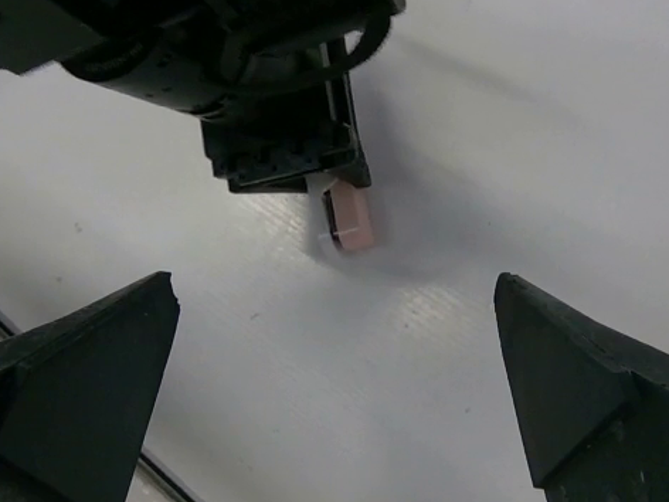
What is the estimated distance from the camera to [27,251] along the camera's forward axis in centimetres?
43.2

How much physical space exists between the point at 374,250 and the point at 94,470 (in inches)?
10.34

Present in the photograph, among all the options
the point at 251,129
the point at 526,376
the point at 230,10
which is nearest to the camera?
the point at 526,376

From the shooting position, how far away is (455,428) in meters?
0.320

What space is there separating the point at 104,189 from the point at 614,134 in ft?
1.189

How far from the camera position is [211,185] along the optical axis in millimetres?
402

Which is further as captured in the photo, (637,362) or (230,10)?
(230,10)

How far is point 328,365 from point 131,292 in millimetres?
232

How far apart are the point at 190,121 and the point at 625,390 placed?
0.393m

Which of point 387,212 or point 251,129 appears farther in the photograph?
point 387,212

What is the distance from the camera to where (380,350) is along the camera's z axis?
342 mm

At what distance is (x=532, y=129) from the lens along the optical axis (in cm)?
34.9

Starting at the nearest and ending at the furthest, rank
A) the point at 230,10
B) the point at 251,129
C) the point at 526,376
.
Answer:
the point at 526,376 < the point at 230,10 < the point at 251,129

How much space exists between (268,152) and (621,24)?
0.255m

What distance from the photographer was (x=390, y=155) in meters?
0.371

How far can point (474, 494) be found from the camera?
0.309m

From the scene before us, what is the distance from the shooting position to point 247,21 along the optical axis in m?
0.173

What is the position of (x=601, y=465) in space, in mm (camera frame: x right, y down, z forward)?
(42, 34, 87)

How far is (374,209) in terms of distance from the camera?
0.364 meters

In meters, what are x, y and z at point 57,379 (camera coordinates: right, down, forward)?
(-0.045, 0.021, 0.094)

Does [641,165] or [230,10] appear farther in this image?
[641,165]

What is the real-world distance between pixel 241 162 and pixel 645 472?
23.7 centimetres

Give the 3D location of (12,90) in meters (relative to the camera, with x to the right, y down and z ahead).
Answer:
(-0.279, -0.139, 0.480)
